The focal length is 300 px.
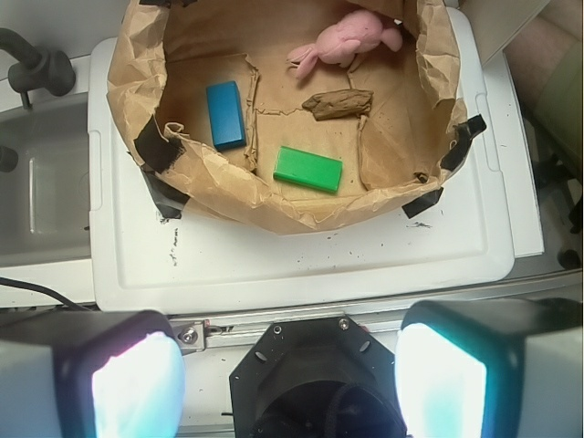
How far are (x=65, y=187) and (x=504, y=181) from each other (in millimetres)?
460

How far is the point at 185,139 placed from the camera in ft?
0.567

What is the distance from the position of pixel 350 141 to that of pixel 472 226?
14.5 cm

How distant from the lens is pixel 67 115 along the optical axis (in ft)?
1.037

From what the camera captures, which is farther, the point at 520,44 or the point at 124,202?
the point at 520,44

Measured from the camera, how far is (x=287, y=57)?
0.303 meters

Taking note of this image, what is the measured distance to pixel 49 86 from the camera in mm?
298

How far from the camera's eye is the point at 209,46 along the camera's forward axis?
29.9 centimetres

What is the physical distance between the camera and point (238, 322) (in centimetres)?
28.1

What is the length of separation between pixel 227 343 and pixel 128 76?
9.26 inches

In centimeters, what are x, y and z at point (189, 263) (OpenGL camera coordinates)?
(-8.4, -3.8, -28.7)

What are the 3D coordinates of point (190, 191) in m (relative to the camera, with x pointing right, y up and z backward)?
(-0.054, 0.020, -0.185)

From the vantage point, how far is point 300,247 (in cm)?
28.5

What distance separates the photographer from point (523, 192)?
29.0 cm

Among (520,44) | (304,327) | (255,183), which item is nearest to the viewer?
(255,183)

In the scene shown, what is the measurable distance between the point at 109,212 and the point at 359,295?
0.255 metres

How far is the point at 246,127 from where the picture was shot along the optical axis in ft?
0.968

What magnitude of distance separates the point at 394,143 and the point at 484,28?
155 mm

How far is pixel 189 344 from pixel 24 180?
264mm

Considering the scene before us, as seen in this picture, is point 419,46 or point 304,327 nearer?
point 419,46

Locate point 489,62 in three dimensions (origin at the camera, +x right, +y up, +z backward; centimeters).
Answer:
(22.4, 17.0, -29.6)

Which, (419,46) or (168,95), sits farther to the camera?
(168,95)

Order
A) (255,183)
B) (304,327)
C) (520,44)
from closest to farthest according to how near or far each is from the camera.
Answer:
(255,183)
(304,327)
(520,44)
